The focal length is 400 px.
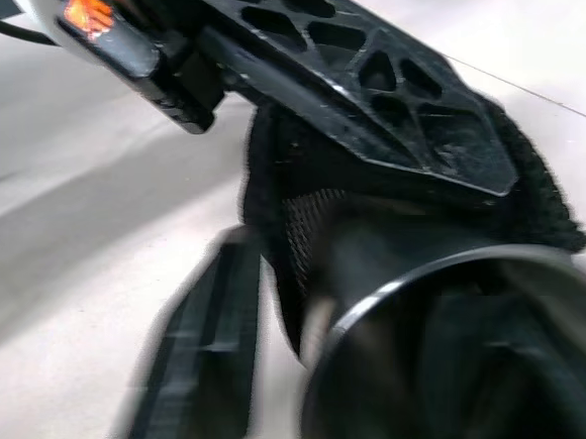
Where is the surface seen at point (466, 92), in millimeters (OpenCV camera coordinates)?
(35, -26, 79)

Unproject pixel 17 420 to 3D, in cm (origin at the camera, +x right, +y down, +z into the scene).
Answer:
(-9.7, 7.1, 13.8)

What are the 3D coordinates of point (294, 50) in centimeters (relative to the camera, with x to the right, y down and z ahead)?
(0.0, -3.3, 7.7)

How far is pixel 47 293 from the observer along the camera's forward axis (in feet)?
0.568

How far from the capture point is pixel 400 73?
3.04 inches

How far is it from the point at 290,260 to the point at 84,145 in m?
0.205

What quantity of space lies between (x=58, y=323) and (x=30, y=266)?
4.0 cm

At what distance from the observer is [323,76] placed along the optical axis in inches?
2.91

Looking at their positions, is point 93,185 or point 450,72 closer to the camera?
point 450,72

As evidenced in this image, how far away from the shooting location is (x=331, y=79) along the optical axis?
0.241 feet

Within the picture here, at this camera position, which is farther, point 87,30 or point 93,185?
point 93,185

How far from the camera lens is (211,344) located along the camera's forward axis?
0.198 feet

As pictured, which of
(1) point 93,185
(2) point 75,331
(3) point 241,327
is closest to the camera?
(3) point 241,327

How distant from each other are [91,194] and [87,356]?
9.6cm

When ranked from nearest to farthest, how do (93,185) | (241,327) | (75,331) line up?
(241,327), (75,331), (93,185)

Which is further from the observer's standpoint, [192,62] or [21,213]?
[21,213]

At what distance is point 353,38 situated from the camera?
81 millimetres

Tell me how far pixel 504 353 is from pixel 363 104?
1.82 inches

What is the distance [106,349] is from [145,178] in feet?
0.320

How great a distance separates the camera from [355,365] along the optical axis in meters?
0.066

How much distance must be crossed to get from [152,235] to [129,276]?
0.023m

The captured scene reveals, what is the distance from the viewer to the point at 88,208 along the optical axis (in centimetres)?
20.7

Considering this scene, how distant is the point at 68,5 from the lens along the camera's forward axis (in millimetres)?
87
